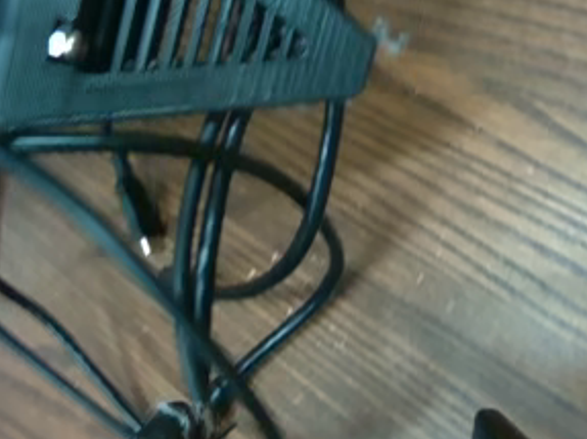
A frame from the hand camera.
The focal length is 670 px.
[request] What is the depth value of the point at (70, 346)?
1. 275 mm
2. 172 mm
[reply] 1. 275 mm
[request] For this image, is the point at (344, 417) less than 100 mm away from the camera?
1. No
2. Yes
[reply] 1. No
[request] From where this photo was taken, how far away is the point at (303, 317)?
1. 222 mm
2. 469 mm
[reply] 1. 222 mm
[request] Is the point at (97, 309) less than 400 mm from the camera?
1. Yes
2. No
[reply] 1. Yes
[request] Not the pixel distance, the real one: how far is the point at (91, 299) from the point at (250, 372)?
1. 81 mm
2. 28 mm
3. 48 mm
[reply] 1. 81 mm
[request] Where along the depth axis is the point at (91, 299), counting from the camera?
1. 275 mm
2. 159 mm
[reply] 1. 275 mm
